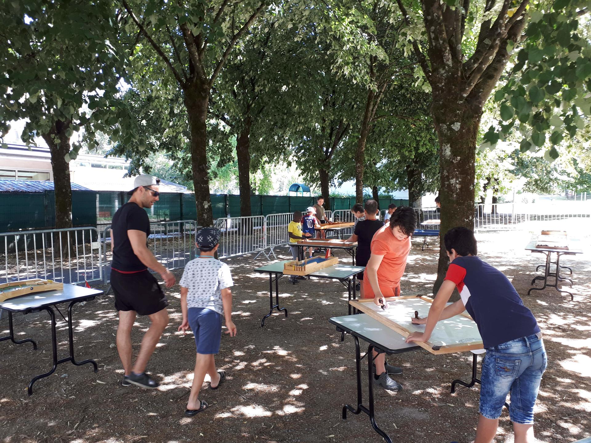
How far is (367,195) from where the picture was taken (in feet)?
122

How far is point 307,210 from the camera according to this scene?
37.4 ft

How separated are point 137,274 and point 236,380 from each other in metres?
1.52

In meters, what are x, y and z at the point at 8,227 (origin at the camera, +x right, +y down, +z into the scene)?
(-10.43, 0.23, 15.18)

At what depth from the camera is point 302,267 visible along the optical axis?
6.03 m

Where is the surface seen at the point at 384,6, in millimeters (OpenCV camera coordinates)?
(3296, -7954, 15438)

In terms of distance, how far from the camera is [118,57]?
453cm

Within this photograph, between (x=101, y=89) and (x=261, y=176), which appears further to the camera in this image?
(x=261, y=176)

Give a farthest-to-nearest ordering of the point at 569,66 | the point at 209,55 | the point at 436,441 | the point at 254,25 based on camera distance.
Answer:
the point at 254,25 > the point at 209,55 > the point at 436,441 > the point at 569,66

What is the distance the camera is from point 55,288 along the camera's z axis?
471 centimetres

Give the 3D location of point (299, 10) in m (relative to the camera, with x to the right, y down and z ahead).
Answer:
(0.10, -5.27, 10.45)

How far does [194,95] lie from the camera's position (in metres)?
8.81

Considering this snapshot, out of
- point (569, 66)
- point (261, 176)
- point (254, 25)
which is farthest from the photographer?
point (261, 176)

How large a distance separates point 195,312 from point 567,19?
11.4 feet

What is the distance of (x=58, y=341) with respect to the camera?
18.7 ft

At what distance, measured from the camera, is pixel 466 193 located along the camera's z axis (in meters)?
6.66

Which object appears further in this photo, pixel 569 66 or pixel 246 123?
pixel 246 123

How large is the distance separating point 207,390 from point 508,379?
285 cm

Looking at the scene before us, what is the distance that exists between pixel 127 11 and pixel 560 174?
41848 millimetres

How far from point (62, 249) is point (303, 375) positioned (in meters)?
10.9

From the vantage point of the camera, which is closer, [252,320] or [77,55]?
[77,55]

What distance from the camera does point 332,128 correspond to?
20.3 m

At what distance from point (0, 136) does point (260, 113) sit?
12306 mm
